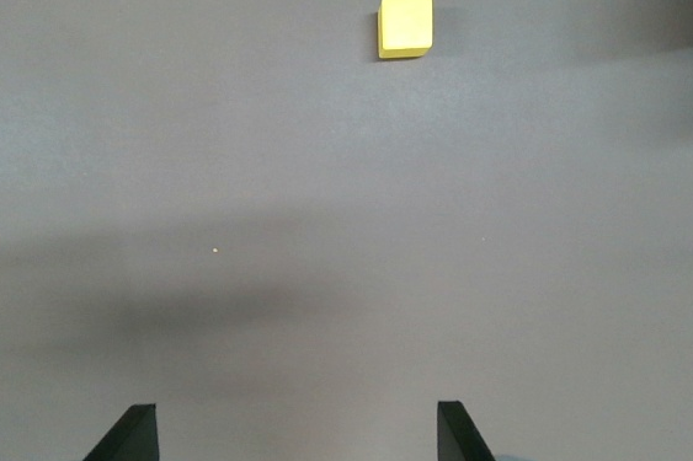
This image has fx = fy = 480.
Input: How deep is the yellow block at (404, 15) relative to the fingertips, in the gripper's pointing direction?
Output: 331 millimetres.
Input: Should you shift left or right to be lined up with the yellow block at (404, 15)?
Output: Right.
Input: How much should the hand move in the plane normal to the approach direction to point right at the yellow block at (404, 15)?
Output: 88 millimetres right, then 242 millimetres up.
